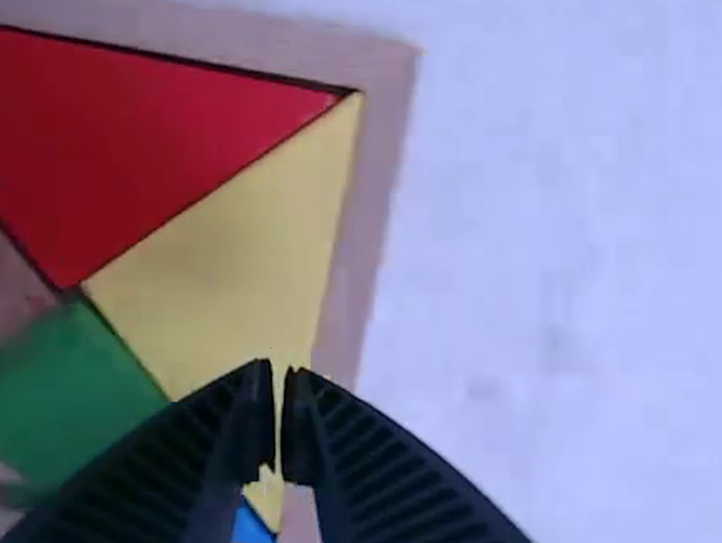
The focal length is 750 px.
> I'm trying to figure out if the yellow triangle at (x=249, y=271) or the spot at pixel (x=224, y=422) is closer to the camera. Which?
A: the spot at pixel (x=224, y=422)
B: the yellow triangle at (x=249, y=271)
A
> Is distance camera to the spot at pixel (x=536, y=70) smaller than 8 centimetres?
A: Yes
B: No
B
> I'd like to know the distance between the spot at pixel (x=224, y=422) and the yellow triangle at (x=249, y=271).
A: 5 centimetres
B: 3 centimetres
A
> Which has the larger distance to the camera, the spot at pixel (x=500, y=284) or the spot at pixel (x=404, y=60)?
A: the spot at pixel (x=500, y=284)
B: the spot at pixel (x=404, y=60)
A
